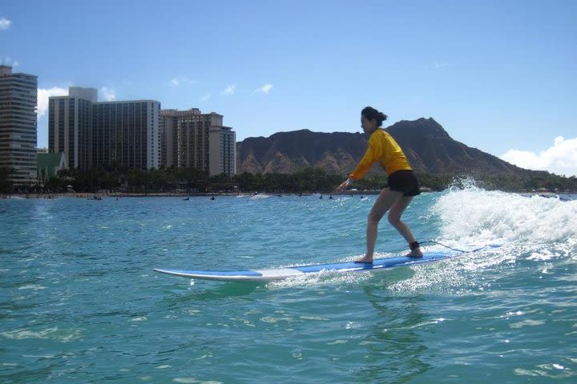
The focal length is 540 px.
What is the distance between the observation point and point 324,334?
4875 millimetres

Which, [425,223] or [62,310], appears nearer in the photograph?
[62,310]

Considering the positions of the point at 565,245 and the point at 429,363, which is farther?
the point at 565,245

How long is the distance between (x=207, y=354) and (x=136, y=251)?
900 centimetres

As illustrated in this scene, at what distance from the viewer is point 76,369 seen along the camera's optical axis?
13.7 ft

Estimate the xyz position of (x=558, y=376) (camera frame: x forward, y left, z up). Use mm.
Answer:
(3656, -1823, -1245)

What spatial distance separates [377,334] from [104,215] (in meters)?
33.5

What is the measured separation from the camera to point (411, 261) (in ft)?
26.0

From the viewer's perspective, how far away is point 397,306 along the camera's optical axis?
5.77 m

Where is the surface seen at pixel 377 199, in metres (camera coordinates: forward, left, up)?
(8.01, -1.32, -0.11)

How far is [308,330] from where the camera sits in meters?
5.06

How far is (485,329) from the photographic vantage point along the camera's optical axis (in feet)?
15.6

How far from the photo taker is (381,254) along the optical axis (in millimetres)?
9836

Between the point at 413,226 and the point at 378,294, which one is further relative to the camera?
the point at 413,226

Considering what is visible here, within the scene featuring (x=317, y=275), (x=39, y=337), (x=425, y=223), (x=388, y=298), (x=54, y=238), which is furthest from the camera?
(x=54, y=238)

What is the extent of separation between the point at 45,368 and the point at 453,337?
10.9ft

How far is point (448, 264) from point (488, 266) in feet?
1.90

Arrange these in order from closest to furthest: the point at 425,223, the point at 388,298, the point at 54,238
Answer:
the point at 388,298 → the point at 425,223 → the point at 54,238

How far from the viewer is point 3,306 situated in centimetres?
657

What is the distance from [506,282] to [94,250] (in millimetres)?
10058

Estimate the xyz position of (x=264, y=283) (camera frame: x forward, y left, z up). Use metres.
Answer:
(7.18, 0.32, -1.21)

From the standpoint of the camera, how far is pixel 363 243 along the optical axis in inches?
486

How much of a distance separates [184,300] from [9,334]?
1.96m
